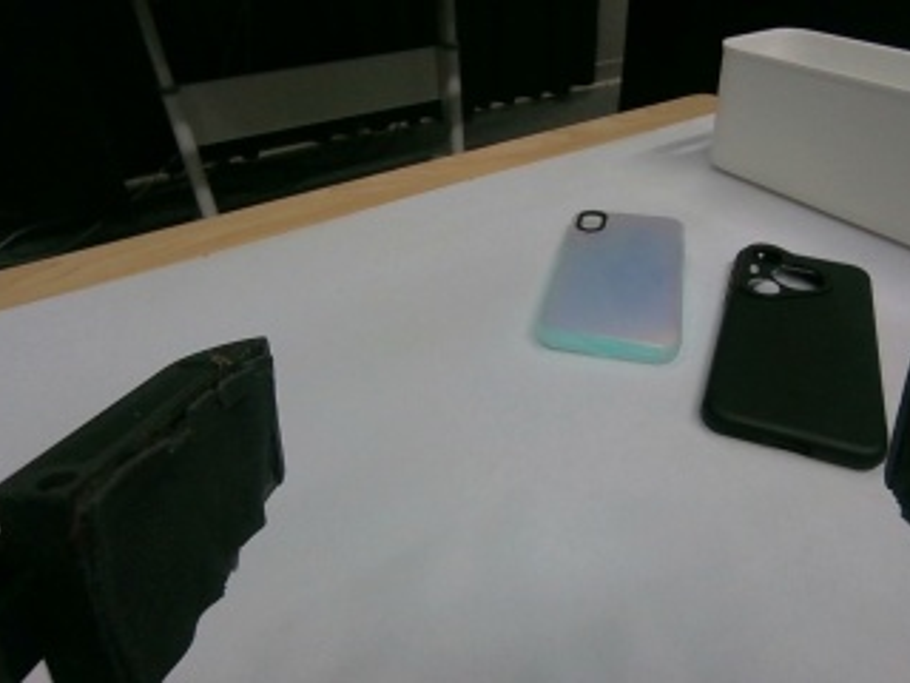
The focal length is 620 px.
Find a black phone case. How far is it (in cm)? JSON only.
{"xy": [791, 399], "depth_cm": 27.6}
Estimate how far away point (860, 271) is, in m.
0.362
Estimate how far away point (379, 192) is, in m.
0.515
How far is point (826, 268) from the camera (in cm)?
36.4
